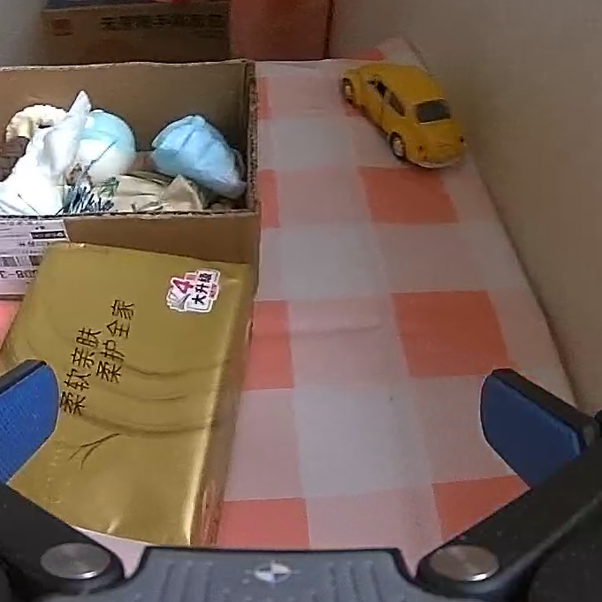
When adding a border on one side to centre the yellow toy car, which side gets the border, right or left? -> right
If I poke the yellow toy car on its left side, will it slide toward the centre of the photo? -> no
